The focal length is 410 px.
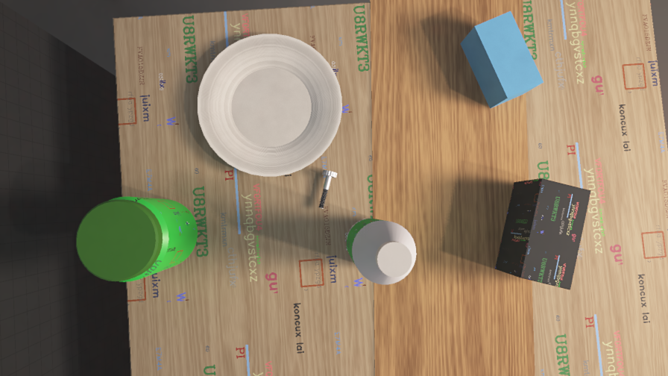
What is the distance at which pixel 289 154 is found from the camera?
0.536 m

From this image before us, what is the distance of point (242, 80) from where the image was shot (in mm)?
547

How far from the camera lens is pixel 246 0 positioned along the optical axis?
1.284 m

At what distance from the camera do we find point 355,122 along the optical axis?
552mm

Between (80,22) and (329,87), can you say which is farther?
(80,22)

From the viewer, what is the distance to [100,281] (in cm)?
68.8

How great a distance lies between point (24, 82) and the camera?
54.4cm

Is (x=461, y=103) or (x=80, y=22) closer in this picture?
(x=461, y=103)

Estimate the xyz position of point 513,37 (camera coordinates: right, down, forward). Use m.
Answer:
(0.220, -0.184, 0.508)

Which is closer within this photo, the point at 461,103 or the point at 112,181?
the point at 461,103

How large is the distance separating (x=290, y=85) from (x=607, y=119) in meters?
0.431

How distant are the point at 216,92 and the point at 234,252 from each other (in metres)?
0.210

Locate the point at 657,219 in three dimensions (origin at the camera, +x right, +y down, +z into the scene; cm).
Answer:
(43.6, 4.3, 55.6)

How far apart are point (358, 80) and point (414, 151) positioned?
12.1 cm

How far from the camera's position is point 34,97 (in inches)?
22.08

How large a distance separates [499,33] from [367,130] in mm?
199

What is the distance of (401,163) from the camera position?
550 millimetres
